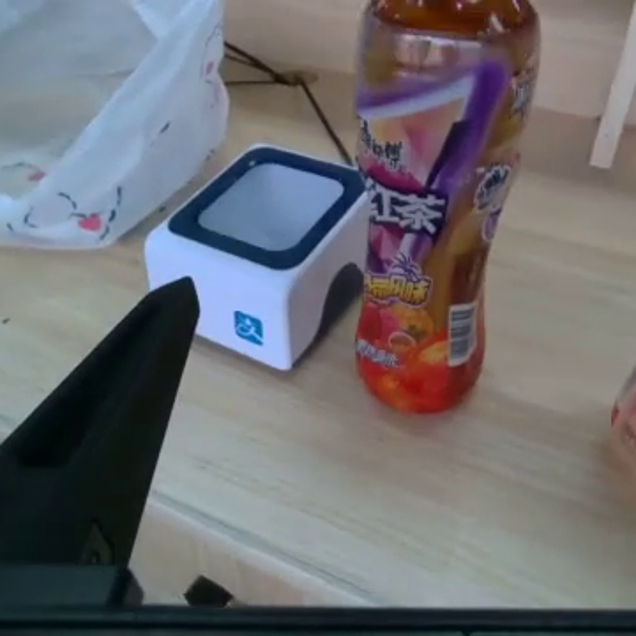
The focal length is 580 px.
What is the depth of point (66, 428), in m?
0.08
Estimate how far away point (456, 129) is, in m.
0.19
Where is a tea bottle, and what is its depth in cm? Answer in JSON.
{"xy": [437, 195], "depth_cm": 20.6}
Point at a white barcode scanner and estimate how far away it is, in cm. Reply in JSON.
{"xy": [262, 260], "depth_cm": 29.9}
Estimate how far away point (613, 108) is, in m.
0.48
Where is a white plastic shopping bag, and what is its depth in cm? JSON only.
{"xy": [15, 106], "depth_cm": 57.1}
